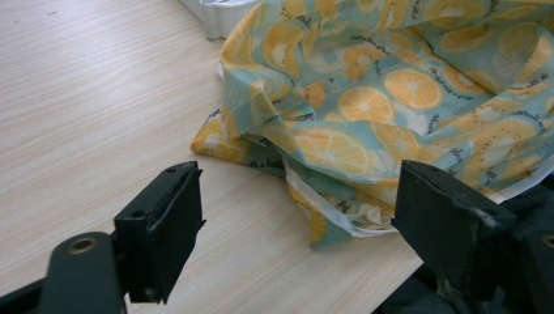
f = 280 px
Prompt: What's the z-distance of the spot at pixel x=22, y=55 from the camera? Use millimeters. Roughly is fine.
Response: That's 254 mm.

Prompt: What is the depth value of the fabric bag at x=392, y=98? Use millimeters. Roughly is fine.
Response: I'd estimate 248 mm.

